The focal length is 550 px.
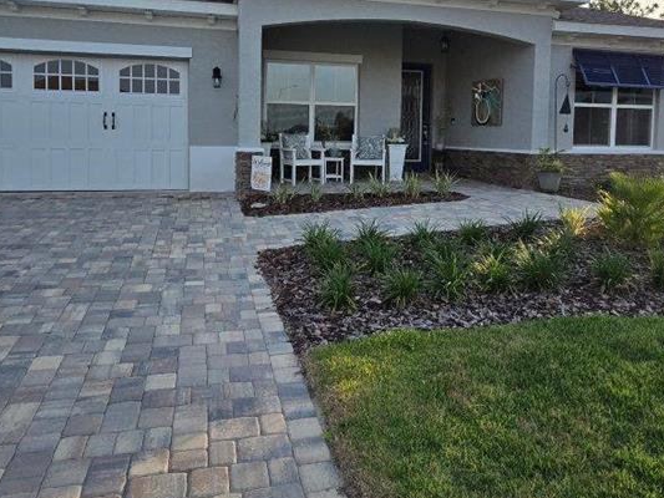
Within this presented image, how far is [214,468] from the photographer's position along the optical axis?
2.44 metres

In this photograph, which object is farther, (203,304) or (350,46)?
(350,46)

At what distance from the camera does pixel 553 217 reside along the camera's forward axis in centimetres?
759

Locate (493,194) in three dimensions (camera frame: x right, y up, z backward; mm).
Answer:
(2870, 1010, -9725)

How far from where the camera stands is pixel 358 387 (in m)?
3.06

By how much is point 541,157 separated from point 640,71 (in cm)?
344

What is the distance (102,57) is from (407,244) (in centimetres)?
685

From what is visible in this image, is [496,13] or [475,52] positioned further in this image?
[475,52]

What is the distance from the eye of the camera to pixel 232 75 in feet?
31.9

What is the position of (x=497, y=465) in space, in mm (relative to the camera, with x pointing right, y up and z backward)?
(679, -865, -2397)

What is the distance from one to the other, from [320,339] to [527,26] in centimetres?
879

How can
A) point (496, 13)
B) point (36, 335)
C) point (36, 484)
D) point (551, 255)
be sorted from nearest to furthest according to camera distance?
point (36, 484) < point (36, 335) < point (551, 255) < point (496, 13)

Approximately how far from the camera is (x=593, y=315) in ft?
13.6

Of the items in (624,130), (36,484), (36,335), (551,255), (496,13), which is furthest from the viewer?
(624,130)

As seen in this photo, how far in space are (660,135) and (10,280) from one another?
12.9m

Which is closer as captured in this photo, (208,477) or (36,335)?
(208,477)

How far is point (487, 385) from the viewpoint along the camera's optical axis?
3.07 m

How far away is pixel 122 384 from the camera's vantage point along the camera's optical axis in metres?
3.14

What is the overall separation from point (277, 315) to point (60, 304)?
168 cm

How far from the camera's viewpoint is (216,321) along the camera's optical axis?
405cm

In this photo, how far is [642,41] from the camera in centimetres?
1144

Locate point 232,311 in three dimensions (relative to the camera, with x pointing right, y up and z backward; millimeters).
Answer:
(-753, -446, -4252)

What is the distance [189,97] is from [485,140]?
6339 mm
